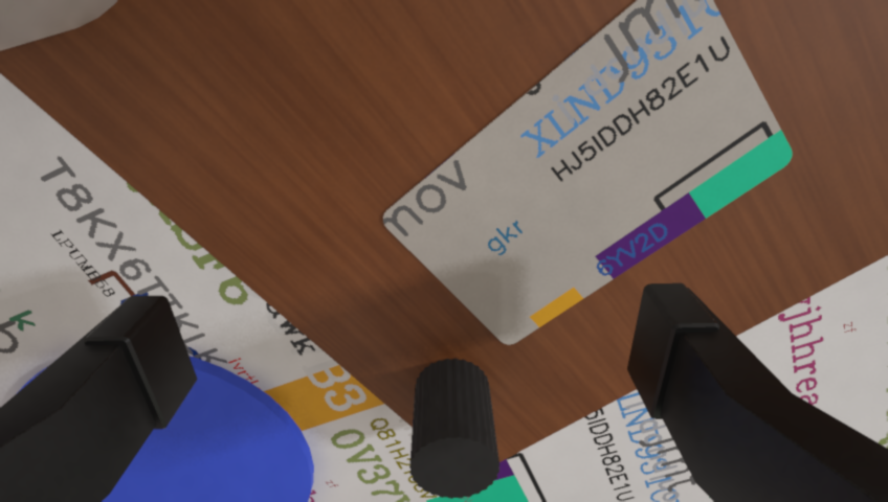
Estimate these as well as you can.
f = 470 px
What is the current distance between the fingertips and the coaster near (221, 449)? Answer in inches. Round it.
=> ~4 in
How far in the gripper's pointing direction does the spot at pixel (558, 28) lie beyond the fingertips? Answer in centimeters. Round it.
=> ~3 cm
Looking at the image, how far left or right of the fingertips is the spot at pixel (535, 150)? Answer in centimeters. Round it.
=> 3 cm right
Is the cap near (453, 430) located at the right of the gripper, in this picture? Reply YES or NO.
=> YES
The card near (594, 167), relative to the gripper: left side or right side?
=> right
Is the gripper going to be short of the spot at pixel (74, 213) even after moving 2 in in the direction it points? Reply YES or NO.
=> NO
